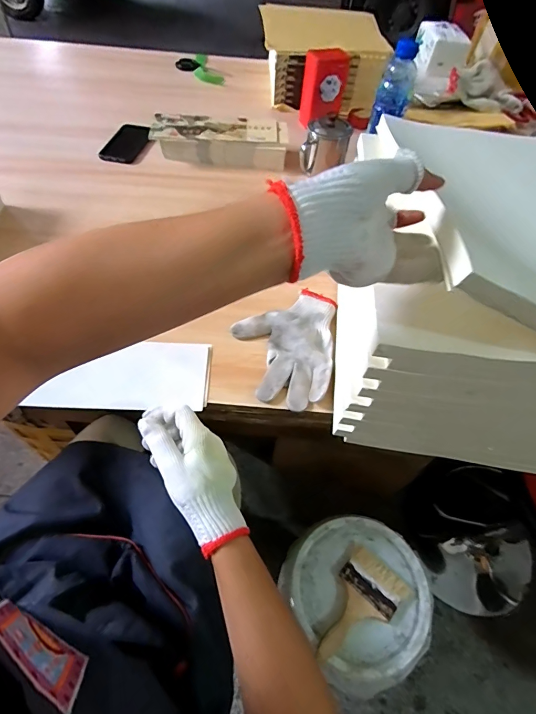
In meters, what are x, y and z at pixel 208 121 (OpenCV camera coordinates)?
(-0.127, -0.499, 0.805)

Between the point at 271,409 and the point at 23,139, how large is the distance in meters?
0.83

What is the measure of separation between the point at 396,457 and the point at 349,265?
0.89 metres

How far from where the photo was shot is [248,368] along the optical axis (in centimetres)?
52.9

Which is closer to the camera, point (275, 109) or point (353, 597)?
point (353, 597)

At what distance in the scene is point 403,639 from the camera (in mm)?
637

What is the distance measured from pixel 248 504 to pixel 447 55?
4.453 feet

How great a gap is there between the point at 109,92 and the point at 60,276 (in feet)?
3.38

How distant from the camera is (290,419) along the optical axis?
1.701 ft

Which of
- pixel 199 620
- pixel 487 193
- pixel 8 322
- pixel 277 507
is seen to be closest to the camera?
pixel 8 322

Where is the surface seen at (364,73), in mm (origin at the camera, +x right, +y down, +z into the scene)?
(225, -668, 907)

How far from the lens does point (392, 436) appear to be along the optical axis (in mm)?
442

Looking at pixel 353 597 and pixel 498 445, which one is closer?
pixel 498 445

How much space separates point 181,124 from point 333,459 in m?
0.91

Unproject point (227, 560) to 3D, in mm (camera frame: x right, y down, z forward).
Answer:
(-38, 187, 342)

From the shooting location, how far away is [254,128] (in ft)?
2.58

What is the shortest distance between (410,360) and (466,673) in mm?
1161

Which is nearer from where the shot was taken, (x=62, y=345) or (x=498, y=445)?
(x=62, y=345)

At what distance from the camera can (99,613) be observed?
40.3 cm

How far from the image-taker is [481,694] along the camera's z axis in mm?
961

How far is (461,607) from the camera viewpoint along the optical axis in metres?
1.06

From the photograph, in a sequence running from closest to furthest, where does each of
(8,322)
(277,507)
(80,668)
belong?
1. (8,322)
2. (80,668)
3. (277,507)

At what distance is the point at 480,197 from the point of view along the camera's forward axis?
21.71 inches
